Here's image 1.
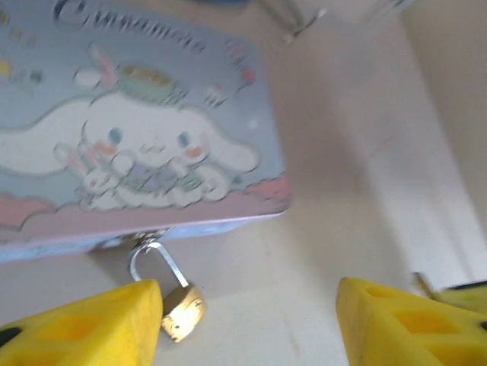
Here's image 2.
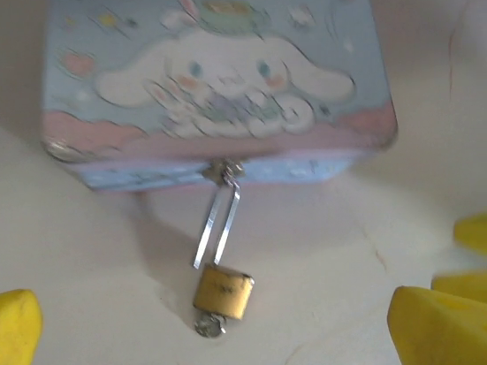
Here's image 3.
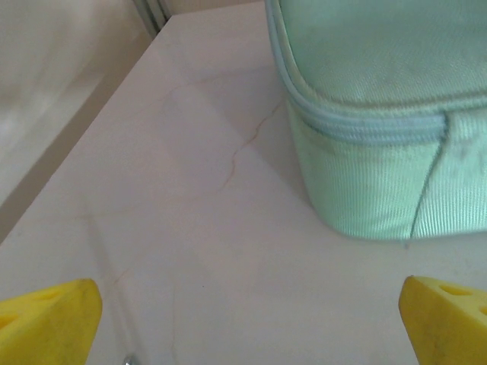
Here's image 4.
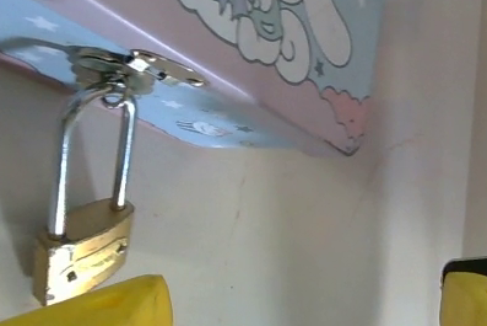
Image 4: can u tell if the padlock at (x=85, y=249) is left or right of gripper left
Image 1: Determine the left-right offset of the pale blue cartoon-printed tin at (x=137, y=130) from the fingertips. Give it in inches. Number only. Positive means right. -2.2
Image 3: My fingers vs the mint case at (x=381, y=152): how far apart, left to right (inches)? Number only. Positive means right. 2.0
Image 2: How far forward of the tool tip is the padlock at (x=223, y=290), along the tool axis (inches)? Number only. 3.3
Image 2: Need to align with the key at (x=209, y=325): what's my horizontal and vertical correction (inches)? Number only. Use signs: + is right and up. [0.0, -3.9]
